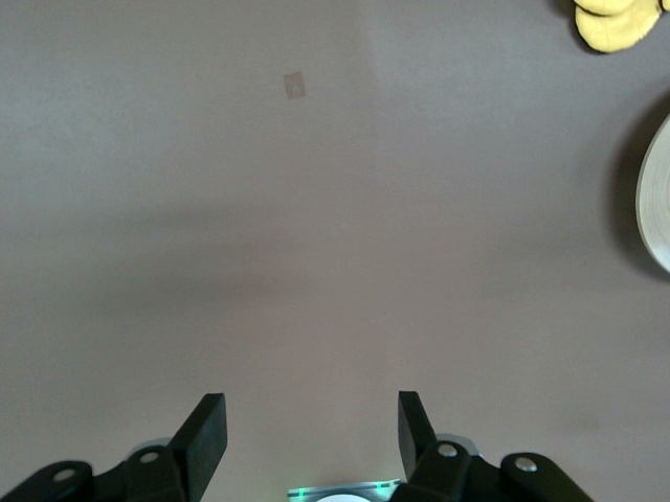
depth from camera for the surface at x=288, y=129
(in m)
The estimated depth of the surface at x=288, y=129 from the camera is 0.520m.
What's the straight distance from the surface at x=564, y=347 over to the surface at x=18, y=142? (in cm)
The surface at x=18, y=142 lies at a distance from the surface at x=564, y=347 of about 82.1cm.
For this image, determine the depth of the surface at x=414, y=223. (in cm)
The camera sees the surface at x=414, y=223 at a depth of 56.0cm.
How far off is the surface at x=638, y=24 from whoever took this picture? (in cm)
The distance from the camera to the surface at x=638, y=24 is 48.2cm.
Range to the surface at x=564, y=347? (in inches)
Looking through the camera, the surface at x=564, y=347 is about 24.6in away.
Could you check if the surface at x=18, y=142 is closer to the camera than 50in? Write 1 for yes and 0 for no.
1
